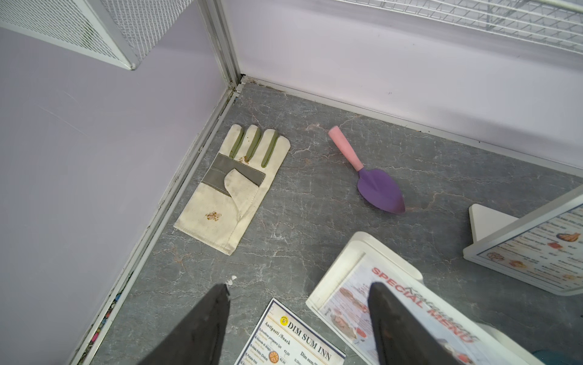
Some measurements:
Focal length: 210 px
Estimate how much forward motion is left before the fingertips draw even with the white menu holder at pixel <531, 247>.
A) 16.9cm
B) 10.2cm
A
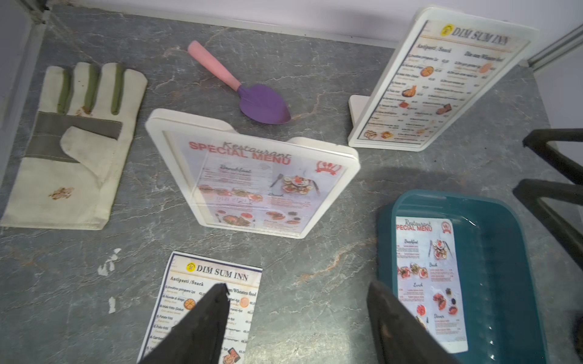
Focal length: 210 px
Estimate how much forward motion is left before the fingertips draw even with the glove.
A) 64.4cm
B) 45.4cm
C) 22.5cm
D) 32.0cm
C
